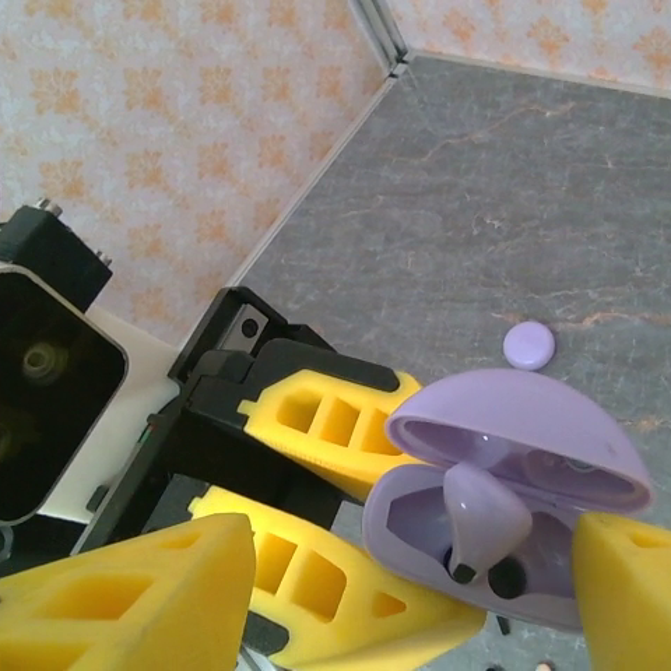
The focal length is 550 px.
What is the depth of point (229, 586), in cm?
8.3
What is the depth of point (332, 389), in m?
0.13
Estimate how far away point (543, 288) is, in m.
0.56
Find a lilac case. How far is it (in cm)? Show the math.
Position in the image: (520, 425)
Endpoints: (462, 600), (552, 379)
Span in pixels = √((552 − 462)² + (600 − 379)²) = 239 px
Actual span ≈ 4.3 cm
Distance = focal length × actual span ÷ span in pixels = 550 × 4.3 ÷ 239 = 9.9 cm
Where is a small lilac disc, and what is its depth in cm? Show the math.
Position in the image: (530, 343)
Endpoints: (503, 345), (554, 345)
Span in pixels = 554 − 503 = 51 px
Actual span ≈ 4.7 cm
Distance = focal length × actual span ÷ span in pixels = 550 × 4.7 ÷ 51 = 50.7 cm
